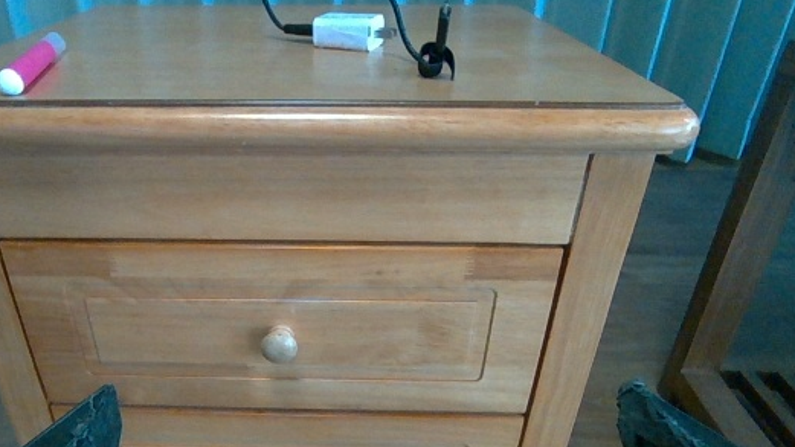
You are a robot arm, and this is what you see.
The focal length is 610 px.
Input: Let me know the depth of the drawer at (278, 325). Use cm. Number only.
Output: 42.3
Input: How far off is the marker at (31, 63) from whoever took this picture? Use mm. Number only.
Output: 383
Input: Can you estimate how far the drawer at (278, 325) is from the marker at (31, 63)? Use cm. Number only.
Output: 23.4
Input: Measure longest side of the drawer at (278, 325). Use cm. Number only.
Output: 36.7
